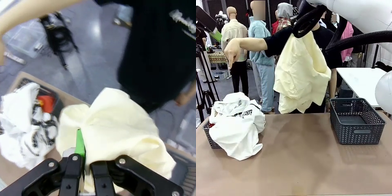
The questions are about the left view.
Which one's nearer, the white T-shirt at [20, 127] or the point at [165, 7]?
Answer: point at [165, 7]
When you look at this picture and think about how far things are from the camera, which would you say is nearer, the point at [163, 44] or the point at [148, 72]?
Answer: point at [163, 44]
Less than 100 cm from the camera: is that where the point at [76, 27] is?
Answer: no
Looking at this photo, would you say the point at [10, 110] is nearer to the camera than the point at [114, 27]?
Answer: yes
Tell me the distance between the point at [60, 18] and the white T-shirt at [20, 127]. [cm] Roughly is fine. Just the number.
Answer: 117
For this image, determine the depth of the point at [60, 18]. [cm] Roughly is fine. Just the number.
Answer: 124
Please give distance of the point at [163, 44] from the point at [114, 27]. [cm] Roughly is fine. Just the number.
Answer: 178
